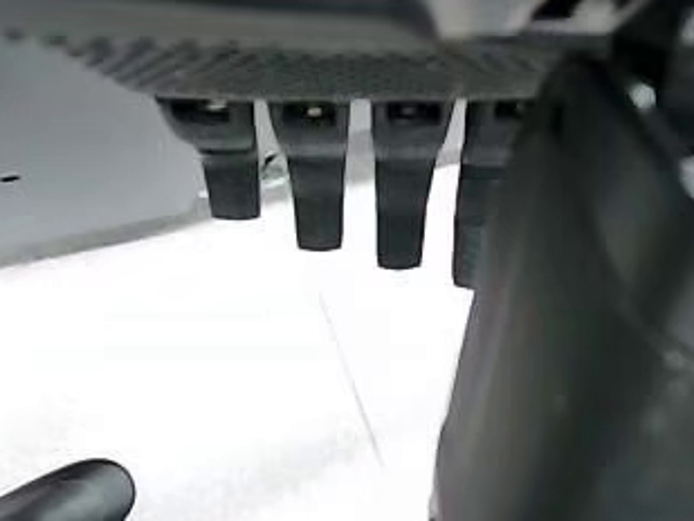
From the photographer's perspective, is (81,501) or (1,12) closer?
(1,12)

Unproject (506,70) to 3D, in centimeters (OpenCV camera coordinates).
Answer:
(1.7, -2.0, 7.5)

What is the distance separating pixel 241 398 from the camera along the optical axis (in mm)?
641

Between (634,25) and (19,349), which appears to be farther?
(19,349)

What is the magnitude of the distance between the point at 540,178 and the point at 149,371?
0.589 m

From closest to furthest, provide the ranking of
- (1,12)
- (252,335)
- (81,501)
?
1. (1,12)
2. (81,501)
3. (252,335)

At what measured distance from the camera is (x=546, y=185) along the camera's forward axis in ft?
0.233

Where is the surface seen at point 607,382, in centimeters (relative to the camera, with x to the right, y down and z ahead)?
(2.4, 1.1, 6.2)

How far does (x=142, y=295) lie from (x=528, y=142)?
1.941 feet

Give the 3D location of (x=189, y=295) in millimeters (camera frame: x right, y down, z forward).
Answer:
(-145, 32, 641)

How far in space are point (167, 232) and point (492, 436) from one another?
602 mm

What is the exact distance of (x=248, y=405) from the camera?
64.2 cm

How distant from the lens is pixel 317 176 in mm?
145

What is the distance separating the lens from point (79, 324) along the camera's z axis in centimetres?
60.6

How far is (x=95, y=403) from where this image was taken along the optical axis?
1.958 feet

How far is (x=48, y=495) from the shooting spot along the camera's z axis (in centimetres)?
46.8

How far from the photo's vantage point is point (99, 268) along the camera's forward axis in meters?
0.622

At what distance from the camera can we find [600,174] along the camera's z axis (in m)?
0.063

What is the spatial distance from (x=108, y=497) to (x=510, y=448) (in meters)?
0.487

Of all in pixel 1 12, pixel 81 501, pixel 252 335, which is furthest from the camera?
pixel 252 335

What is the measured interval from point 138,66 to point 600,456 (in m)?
0.063

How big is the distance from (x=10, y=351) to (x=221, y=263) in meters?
0.198
